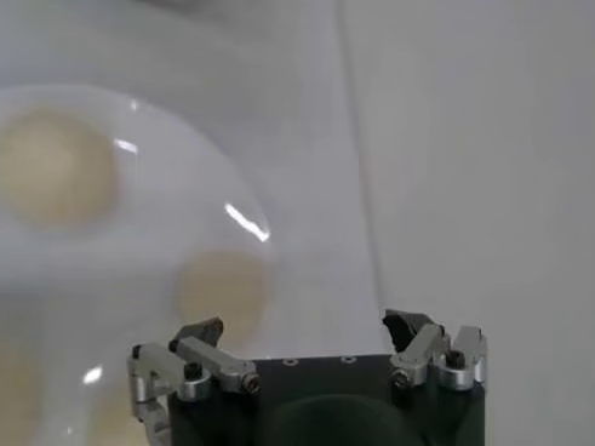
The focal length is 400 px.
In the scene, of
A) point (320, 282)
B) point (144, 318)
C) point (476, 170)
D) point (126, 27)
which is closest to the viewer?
point (144, 318)

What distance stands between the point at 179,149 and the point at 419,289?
12.55 inches

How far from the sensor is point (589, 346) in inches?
14.07

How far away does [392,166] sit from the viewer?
51.7cm

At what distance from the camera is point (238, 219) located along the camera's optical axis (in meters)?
0.415

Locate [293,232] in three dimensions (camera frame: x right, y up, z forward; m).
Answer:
(-0.005, -0.011, 0.472)

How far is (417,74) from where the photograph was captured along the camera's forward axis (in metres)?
0.488

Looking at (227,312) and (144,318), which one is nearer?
(144,318)

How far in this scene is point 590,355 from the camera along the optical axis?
1.170 feet

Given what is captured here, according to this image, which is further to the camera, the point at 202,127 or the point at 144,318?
the point at 202,127

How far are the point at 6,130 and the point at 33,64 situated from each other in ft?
0.218

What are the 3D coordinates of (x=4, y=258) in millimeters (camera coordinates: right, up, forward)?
(-202, -24, 265)

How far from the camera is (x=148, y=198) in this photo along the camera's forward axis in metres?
0.348

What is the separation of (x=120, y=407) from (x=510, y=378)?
0.369 metres

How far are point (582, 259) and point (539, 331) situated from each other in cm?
7.8

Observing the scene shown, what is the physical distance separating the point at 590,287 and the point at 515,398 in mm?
134

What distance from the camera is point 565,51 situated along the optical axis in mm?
375

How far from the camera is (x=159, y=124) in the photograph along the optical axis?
1.212ft

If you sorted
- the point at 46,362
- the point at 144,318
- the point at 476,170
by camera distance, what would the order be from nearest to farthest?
the point at 46,362
the point at 144,318
the point at 476,170

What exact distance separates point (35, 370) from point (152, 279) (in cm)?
10.5

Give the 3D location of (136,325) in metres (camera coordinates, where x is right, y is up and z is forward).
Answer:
(-0.132, -0.083, 0.319)

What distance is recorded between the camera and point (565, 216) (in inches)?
14.69

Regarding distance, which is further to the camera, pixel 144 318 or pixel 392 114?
pixel 392 114
